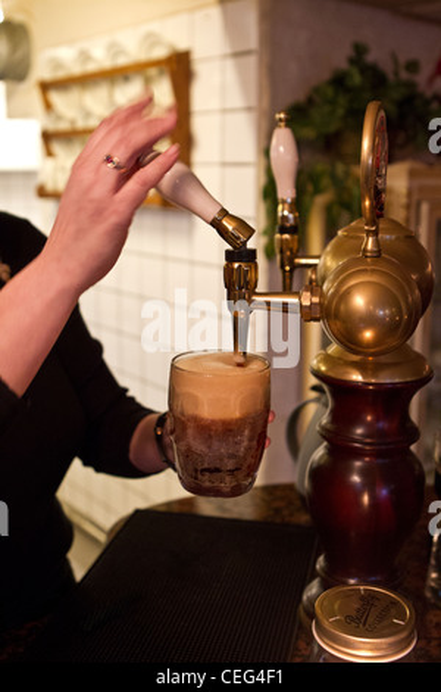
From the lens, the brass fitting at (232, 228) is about 97.6 cm away.
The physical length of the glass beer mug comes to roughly 13.5 cm.
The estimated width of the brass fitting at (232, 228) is 2.4 cm.
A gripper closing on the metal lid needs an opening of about 8.3 cm.
